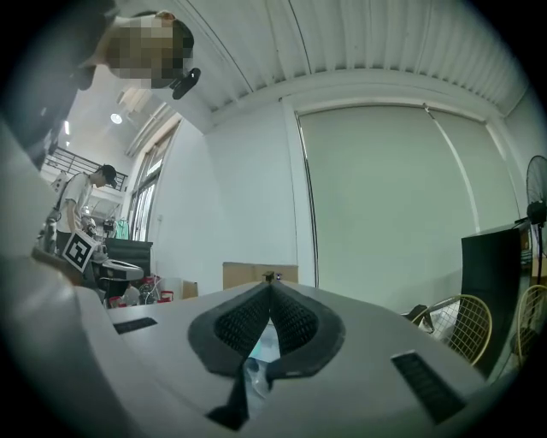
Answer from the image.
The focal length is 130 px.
**How far does the camera sit from the spot at pixel x=165, y=279, in meters?**
0.981 m

**How far would I have to move to get from the spot at pixel x=355, y=157 to the spot at pixel x=165, y=279 in a straight line, in meters?**
2.112 m

**Looking at this photo, what's the depth of the spot at pixel x=301, y=170, in meters?**
0.917 m

**Does the spot at pixel x=383, y=251 lie farther from the camera than the spot at pixel x=209, y=269? Yes or no?**
No

